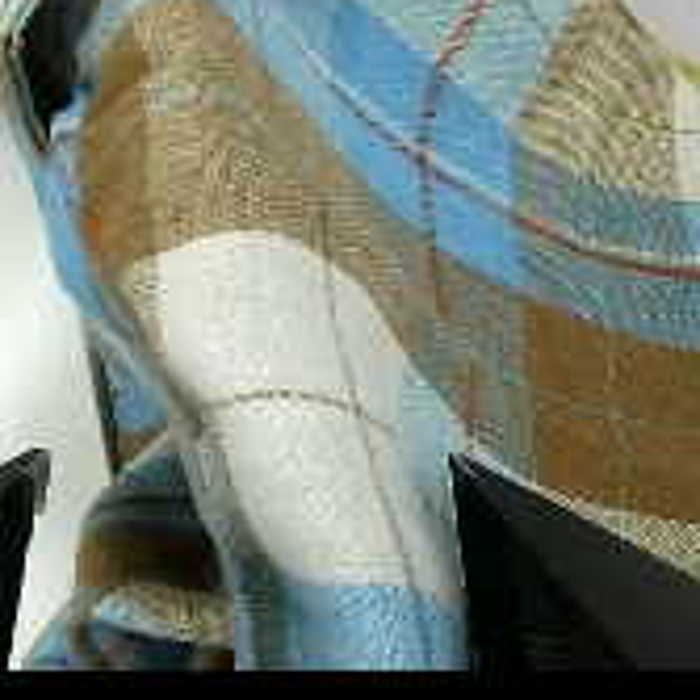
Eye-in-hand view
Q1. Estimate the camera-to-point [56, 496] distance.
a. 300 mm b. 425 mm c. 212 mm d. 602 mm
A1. b

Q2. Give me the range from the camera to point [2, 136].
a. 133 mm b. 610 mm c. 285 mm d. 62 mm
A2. b

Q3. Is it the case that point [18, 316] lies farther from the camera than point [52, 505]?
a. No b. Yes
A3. b

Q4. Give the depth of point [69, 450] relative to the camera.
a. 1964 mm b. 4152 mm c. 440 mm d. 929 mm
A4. c

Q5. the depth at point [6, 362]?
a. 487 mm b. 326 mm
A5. a

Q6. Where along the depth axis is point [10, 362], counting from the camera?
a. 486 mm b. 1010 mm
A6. a

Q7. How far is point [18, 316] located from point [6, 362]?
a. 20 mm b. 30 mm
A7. b

